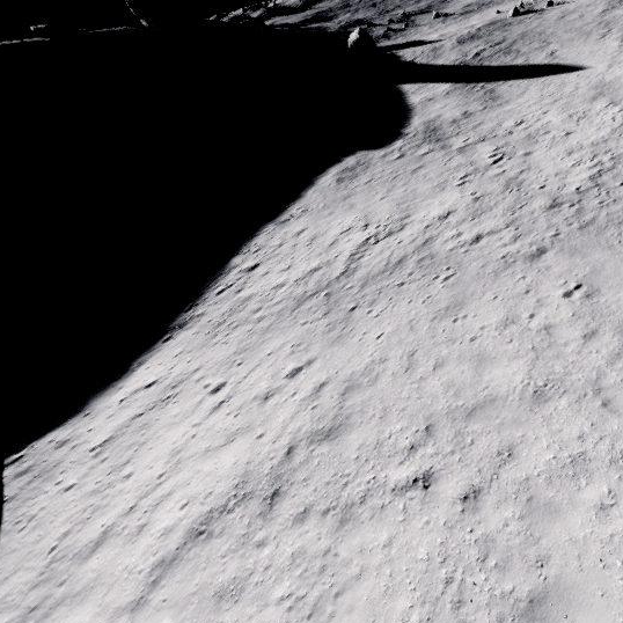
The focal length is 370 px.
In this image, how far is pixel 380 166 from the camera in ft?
88.2

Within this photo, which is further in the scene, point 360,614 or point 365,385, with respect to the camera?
point 365,385

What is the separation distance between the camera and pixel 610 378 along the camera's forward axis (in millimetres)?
8962

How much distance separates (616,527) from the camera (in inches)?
270

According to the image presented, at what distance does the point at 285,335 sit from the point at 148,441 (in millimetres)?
6496

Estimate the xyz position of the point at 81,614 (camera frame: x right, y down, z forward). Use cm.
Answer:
(-588, 774, 1016)

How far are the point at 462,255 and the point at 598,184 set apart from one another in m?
7.24

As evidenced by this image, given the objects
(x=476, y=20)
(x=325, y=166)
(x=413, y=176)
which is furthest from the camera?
(x=476, y=20)

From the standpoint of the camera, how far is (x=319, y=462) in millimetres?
10612

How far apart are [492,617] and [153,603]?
7.81 meters

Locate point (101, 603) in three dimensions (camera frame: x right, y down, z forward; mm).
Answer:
(-5394, 7504, 10163)

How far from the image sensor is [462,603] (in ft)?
22.9

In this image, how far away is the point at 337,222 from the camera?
22.2 m

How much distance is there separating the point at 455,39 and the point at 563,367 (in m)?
54.4

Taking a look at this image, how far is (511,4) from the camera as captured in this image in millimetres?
62187

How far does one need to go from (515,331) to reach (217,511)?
1025 centimetres

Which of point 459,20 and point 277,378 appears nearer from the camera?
point 277,378

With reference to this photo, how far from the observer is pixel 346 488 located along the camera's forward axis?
968cm

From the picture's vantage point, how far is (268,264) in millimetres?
21482

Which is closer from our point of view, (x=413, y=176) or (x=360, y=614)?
(x=360, y=614)

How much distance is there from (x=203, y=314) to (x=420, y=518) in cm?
1502

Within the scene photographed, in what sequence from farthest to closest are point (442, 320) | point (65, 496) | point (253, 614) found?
point (65, 496) → point (442, 320) → point (253, 614)

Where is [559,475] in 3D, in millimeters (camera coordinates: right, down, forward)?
(5321, 3488, 7863)
